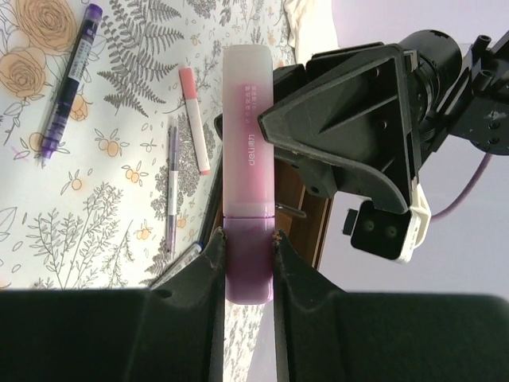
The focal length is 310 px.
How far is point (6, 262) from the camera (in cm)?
20.4
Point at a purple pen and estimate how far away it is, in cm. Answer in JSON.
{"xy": [60, 111], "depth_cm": 21.2}
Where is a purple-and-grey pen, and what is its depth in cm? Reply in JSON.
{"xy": [173, 145], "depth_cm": 32.6}
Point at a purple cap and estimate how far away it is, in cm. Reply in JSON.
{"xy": [250, 247], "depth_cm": 13.5}
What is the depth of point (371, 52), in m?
0.159
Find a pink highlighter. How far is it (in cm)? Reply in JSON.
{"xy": [248, 95], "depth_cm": 13.9}
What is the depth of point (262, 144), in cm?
13.9
